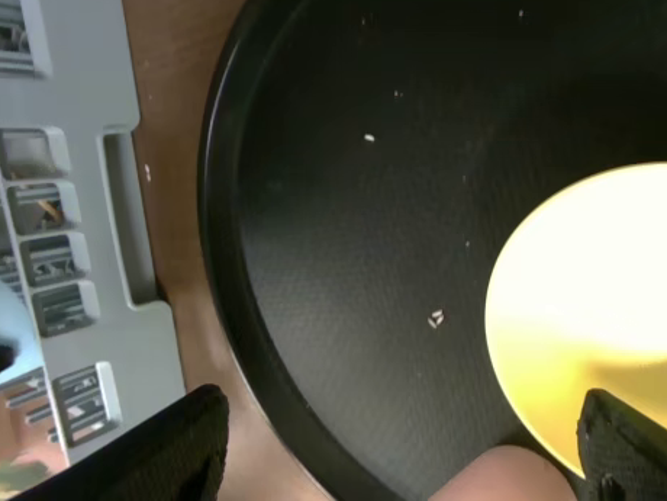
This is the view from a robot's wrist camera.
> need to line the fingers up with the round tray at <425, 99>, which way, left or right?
right
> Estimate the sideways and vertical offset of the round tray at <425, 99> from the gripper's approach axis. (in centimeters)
1.1 right, 3.7 up
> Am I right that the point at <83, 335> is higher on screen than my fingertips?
yes
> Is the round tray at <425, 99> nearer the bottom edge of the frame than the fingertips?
no
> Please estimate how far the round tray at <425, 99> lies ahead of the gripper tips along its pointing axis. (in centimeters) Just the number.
17.1
